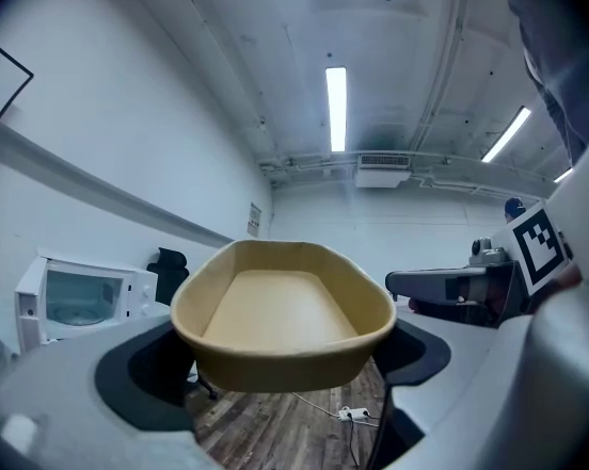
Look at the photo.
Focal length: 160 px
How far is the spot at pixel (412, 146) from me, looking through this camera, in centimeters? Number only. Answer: 232.4
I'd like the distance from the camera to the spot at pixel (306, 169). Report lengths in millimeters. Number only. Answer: 3013
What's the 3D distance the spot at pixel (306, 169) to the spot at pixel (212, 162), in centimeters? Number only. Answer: 182.4
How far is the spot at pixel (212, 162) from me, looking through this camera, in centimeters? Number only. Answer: 171.4
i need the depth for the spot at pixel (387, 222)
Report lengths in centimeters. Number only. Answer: 308.5
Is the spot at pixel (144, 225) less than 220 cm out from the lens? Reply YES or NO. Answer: YES
